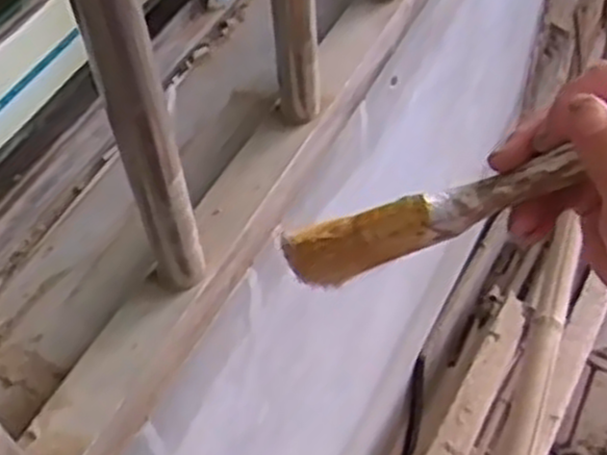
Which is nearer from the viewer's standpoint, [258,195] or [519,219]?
[519,219]

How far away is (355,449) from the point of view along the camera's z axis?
1032 mm

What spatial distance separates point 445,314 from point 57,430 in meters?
0.90

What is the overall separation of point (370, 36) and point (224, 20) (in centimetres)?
10.7

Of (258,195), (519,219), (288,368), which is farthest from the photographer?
(288,368)

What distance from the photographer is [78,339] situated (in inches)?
16.46

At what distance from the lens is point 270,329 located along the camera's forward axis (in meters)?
0.50

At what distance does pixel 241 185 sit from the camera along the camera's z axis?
430 mm

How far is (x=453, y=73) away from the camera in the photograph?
72.2cm

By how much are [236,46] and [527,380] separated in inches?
19.10

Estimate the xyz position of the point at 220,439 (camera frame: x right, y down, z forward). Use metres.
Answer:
(-0.051, 0.129, 0.507)

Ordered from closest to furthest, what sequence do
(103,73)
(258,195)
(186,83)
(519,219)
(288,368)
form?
(103,73) < (519,219) < (258,195) < (186,83) < (288,368)

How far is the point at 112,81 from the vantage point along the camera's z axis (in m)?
0.30

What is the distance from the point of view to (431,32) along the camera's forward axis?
606 millimetres

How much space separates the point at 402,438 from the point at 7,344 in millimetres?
906

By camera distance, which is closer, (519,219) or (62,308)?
(519,219)

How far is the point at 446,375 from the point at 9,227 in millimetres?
989

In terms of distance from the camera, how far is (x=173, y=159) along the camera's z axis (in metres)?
0.34

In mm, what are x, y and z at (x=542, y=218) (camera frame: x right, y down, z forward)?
(102, -4, 349)

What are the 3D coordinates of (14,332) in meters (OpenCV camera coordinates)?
(-0.144, 0.052, 0.422)

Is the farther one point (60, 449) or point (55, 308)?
point (55, 308)

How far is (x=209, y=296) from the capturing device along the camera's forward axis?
0.41 metres

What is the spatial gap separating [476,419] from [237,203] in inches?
28.67
